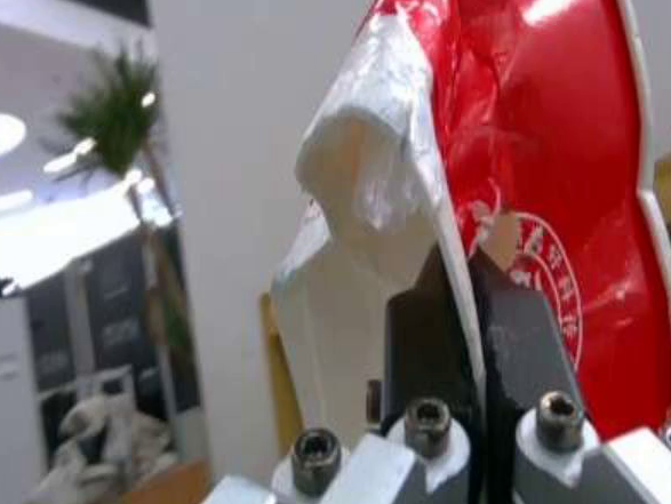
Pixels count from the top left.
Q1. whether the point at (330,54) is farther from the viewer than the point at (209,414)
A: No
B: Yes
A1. A

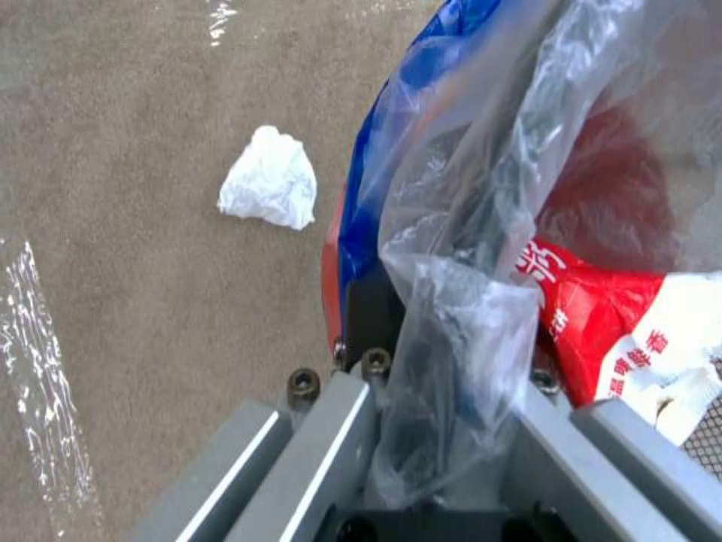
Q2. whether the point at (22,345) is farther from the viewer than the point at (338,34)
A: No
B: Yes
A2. A

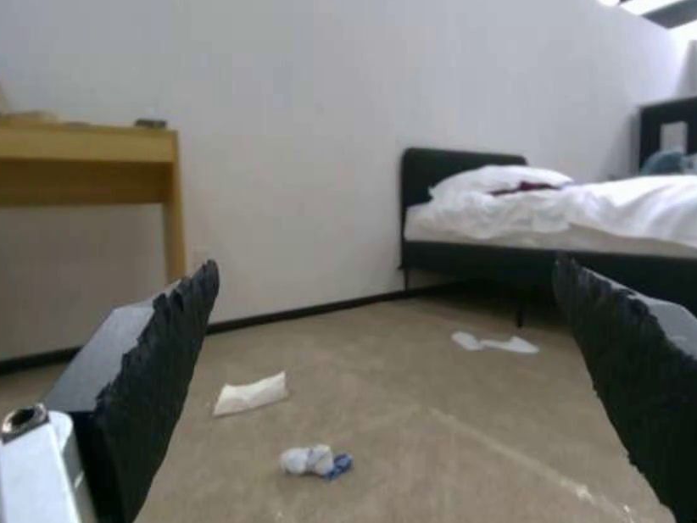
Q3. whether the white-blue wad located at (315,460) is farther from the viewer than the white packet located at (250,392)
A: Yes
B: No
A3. B

